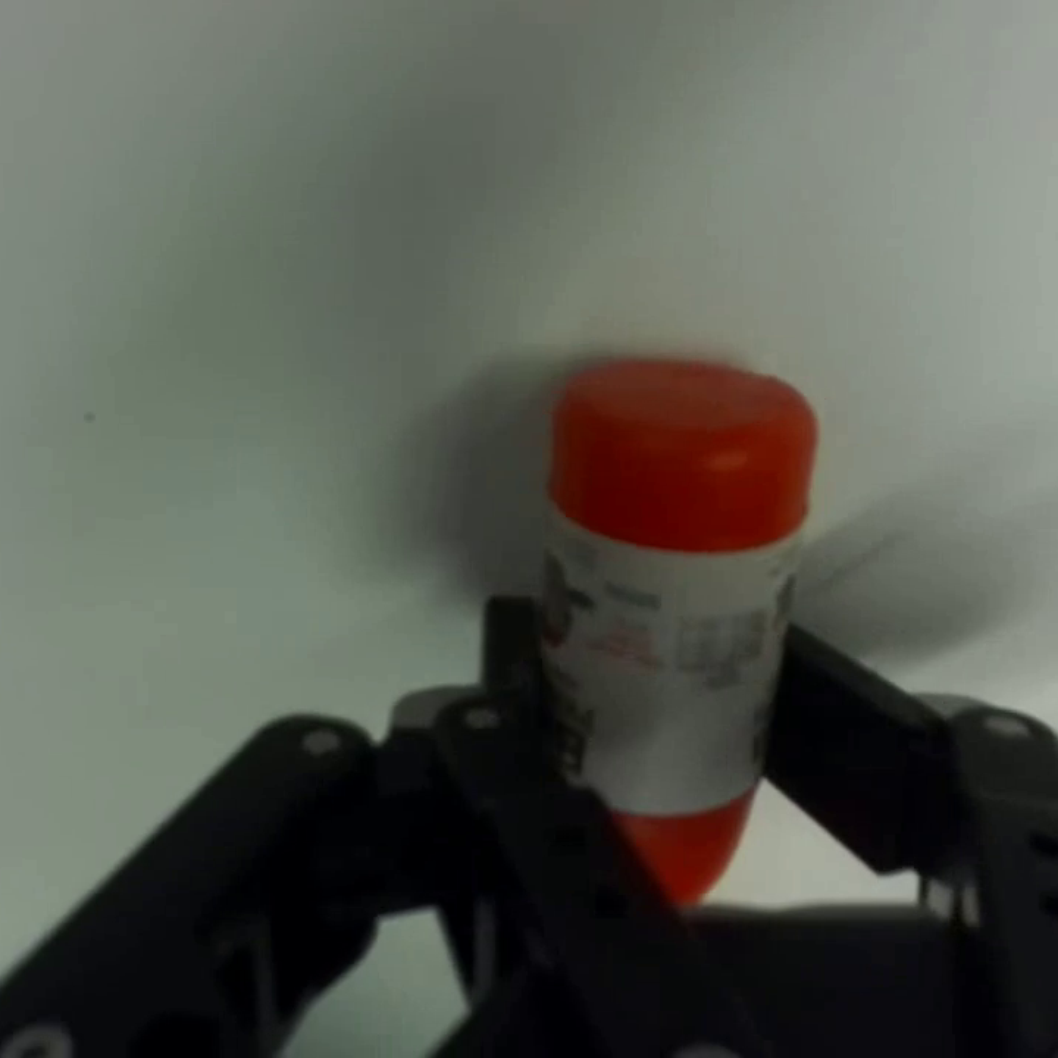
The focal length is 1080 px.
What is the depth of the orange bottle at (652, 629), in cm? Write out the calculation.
Actual size ≈ 3.2 cm
Edges: (539, 615), (781, 645)
Apparent size = √((781 - 539)² + (645 - 615)²) = 244 px
Depth = focal length × actual size / apparent size = 1080 × 3.2 / 244 = 14.2 cm
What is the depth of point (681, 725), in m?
0.140
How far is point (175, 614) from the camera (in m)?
0.182
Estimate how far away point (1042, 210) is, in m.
0.136
